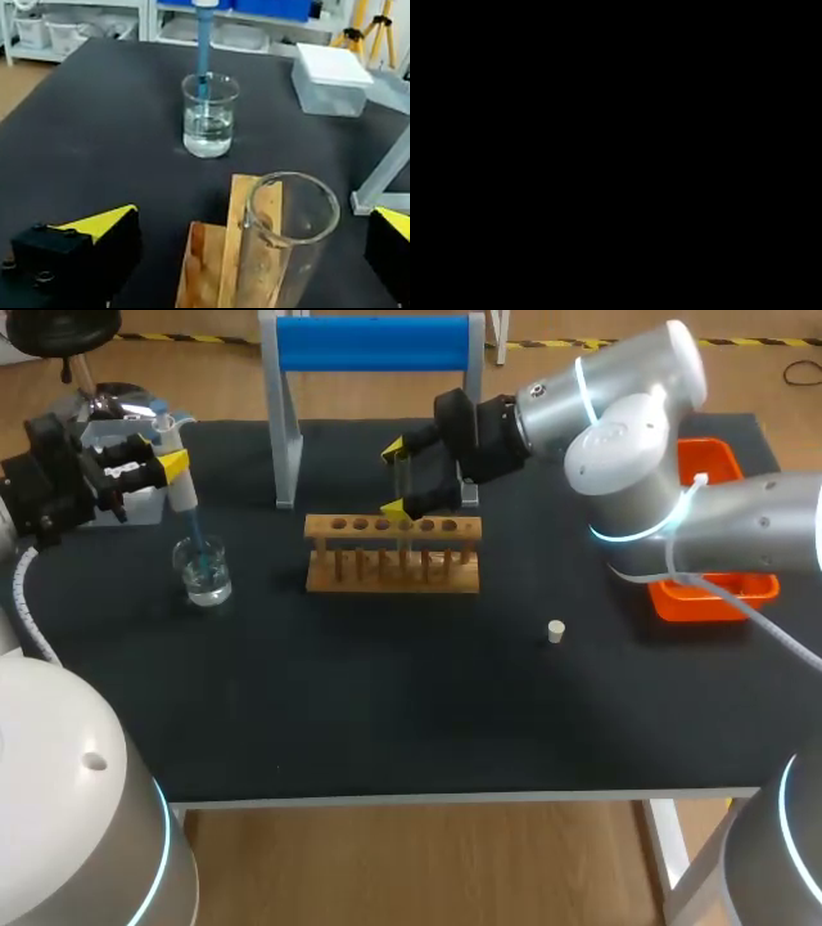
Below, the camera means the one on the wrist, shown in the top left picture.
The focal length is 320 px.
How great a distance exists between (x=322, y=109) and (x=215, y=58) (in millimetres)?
242

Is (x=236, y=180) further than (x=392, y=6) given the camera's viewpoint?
No

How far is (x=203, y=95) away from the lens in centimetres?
35.4

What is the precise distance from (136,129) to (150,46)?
0.918 ft

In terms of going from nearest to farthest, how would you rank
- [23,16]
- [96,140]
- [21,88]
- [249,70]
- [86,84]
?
[96,140]
[86,84]
[249,70]
[21,88]
[23,16]

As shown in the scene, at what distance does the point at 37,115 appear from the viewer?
16.81 inches

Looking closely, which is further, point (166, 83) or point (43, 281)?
point (166, 83)

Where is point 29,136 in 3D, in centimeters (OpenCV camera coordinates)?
(-23.8, -1.4, 39.0)

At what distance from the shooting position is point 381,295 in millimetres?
242

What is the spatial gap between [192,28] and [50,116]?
172.6cm

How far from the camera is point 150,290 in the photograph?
0.255 m

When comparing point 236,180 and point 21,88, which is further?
point 21,88

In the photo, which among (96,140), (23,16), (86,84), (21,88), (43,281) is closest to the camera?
(43,281)

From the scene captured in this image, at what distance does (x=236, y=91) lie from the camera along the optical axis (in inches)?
13.95

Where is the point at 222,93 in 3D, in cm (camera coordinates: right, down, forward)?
(2.1, -7.0, 37.2)

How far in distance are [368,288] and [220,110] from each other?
0.774 ft

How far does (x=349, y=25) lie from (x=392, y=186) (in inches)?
58.83

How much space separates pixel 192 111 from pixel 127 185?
10.8 centimetres

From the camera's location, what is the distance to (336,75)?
1.432 ft

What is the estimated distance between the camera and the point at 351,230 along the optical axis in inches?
11.89

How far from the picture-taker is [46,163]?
1.171ft

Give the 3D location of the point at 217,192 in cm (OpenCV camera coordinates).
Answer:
(1.2, 4.2, 34.5)

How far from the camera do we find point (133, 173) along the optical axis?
1.180 ft
